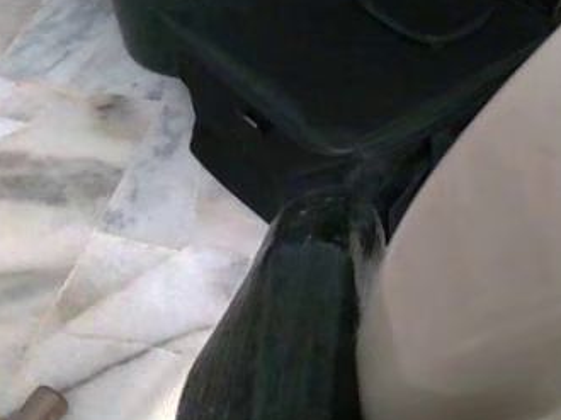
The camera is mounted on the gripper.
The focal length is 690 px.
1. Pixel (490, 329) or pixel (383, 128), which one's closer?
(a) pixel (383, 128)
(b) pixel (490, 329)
(b) pixel (490, 329)
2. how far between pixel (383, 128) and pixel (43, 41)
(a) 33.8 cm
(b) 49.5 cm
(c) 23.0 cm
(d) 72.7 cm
(d) 72.7 cm
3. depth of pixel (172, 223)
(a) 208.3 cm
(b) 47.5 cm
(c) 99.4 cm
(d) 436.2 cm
(c) 99.4 cm
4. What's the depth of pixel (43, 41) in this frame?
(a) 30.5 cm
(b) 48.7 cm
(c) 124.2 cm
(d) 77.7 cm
(c) 124.2 cm
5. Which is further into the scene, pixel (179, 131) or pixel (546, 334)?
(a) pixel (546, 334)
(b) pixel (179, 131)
(b) pixel (179, 131)
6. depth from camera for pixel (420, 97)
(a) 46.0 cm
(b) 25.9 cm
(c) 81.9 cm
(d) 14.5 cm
(c) 81.9 cm
